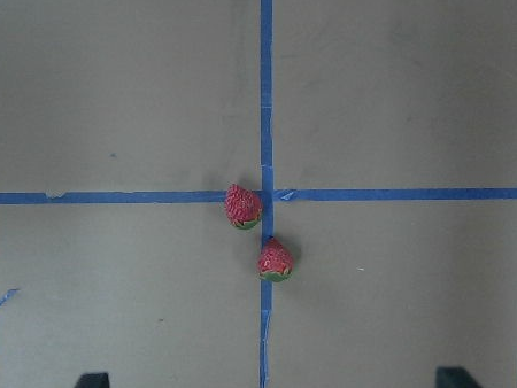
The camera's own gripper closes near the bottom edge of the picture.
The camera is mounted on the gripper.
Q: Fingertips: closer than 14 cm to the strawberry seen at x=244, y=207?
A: no
